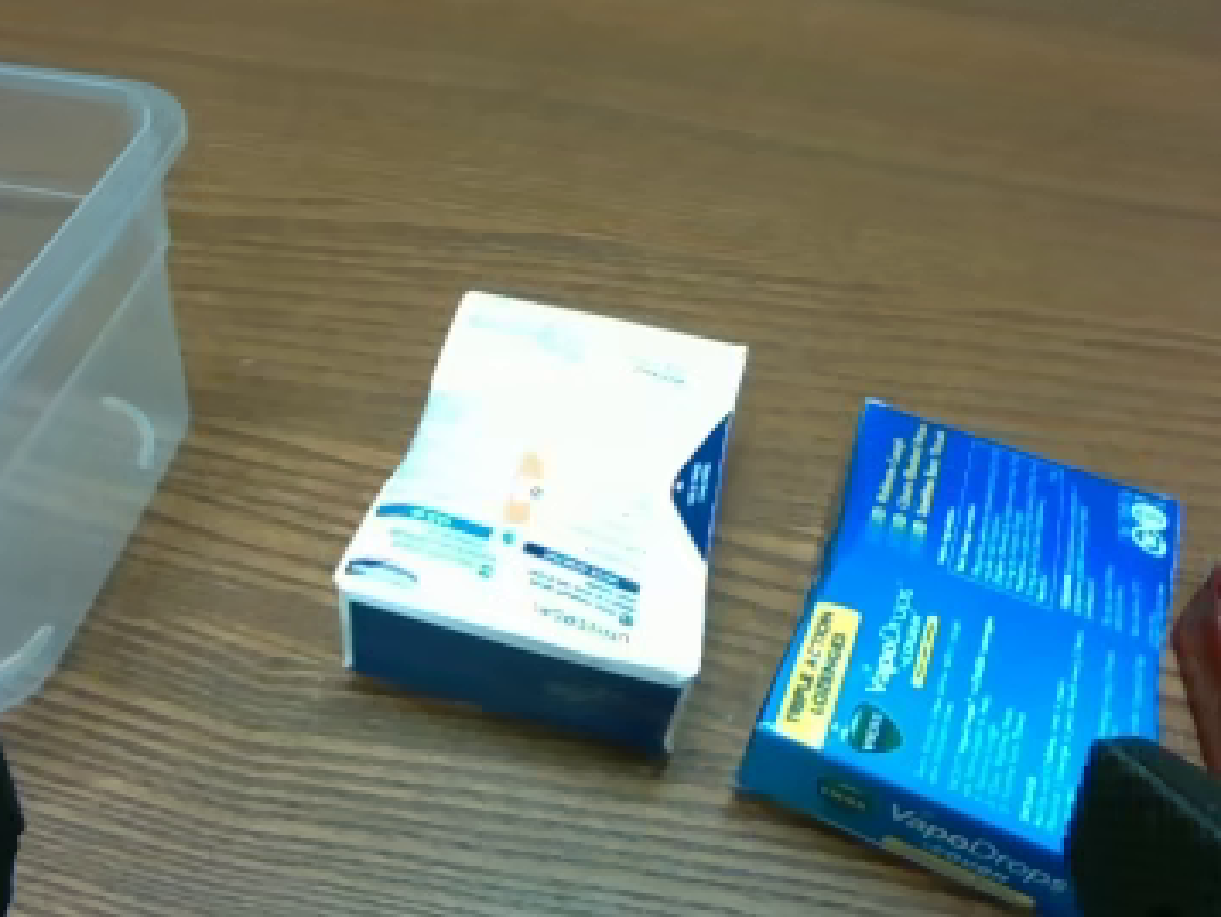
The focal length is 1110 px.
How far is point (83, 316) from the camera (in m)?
0.236
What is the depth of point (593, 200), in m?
0.423
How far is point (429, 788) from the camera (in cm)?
24.7
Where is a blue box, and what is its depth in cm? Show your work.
Pixel: (973, 651)
Edge pixels: (807, 605), (1156, 726)
Apparent size = √((1156 - 807)² + (726 - 605)²) = 369 px
True size ≈ 7.5 cm
Distance = focal length · true size / apparent size = 1110 · 7.5 / 369 = 22.6 cm
